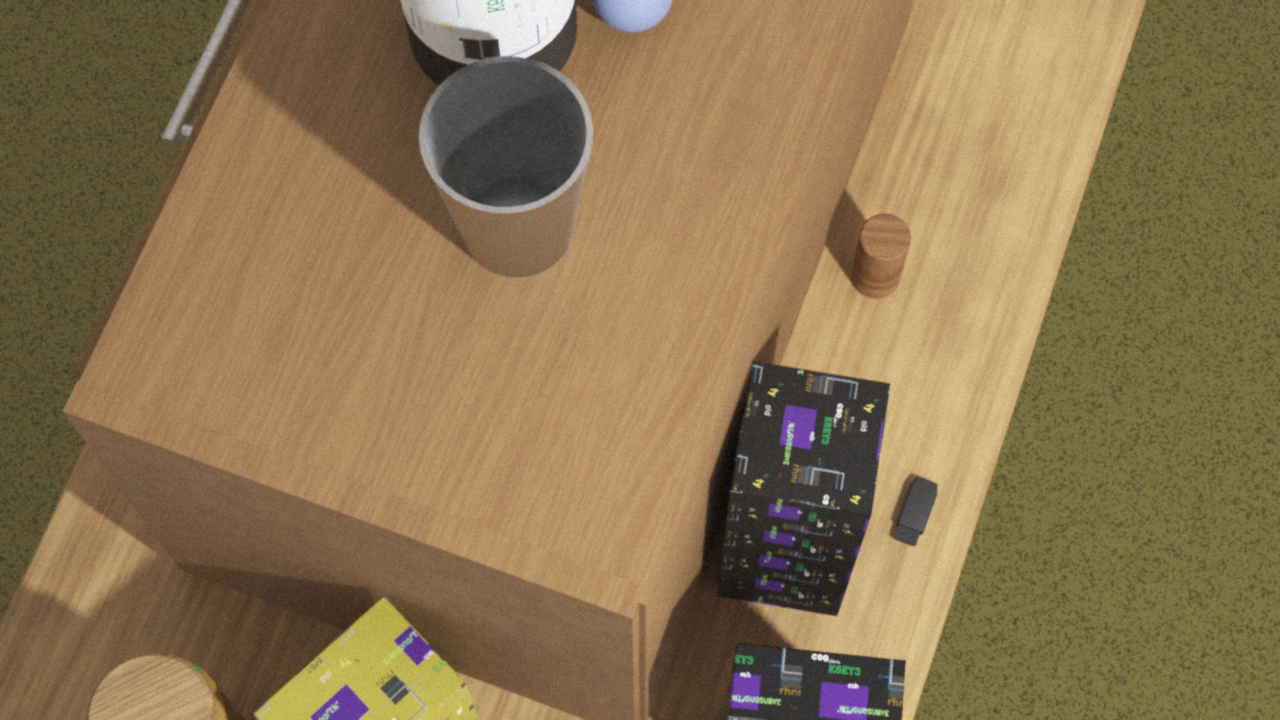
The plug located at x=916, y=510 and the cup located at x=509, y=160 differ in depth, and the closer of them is the cup.
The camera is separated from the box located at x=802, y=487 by 117cm.
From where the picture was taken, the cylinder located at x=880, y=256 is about 138cm away.
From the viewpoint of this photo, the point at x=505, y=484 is 109cm away.
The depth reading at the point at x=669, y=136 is 115cm.
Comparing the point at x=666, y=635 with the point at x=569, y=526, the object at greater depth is the point at x=666, y=635.
